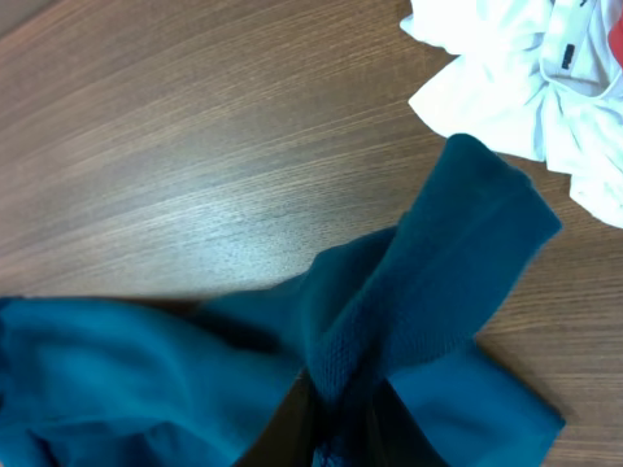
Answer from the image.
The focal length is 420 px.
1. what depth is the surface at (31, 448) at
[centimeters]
Around 45.8 cm
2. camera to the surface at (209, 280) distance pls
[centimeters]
Around 38.3 cm
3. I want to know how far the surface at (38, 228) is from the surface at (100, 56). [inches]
Around 8.0 in
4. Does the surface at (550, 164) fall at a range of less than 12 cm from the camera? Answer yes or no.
No
